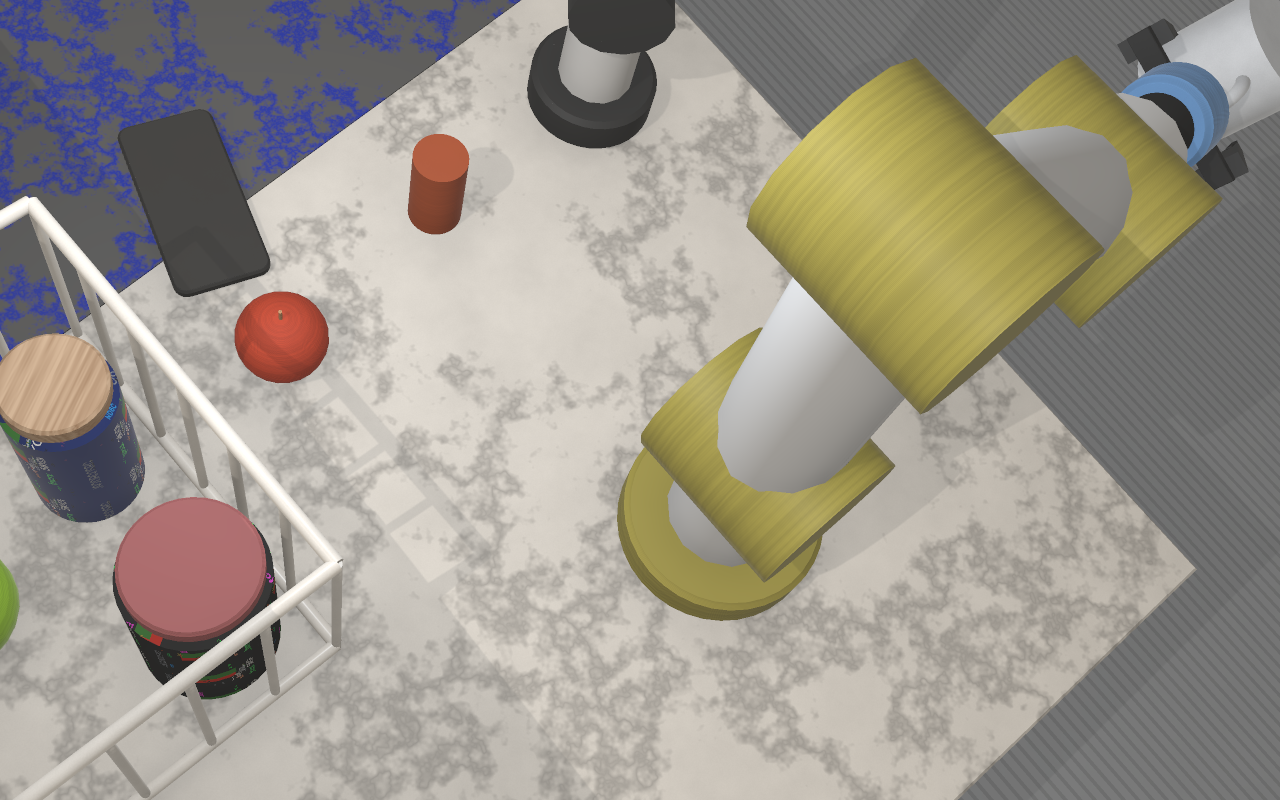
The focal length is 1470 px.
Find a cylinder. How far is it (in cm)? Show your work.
Location: (437, 183)
Endpoints: (410, 181), (464, 186)
Size in the image = √((464 − 410)² + (186 − 181)²) = 54 px
Actual size ≈ 3.9 cm
Depth = focal length × actual size / size in the image = 1470 × 3.9 / 54 = 106.2 cm
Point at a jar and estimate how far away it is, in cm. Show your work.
Location: (70, 427)
Endpoints: (12, 447), (126, 409)
Size in the image = √((126 − 12)² + (447 − 409)²) = 120 px
Actual size ≈ 6.6 cm
Depth = focal length × actual size / size in the image = 1470 × 6.6 / 120 = 80.8 cm
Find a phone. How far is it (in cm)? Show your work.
Location: (193, 202)
Endpoints: (147, 219), (239, 184)
Size in the image = √((239 − 147)² + (219 − 184)²) = 98 px
Actual size ≈ 7.0 cm
Depth = focal length × actual size / size in the image = 1470 × 7.0 / 98 = 105.0 cm
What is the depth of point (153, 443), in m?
0.99
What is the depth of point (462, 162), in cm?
103.8
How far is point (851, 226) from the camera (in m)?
0.62
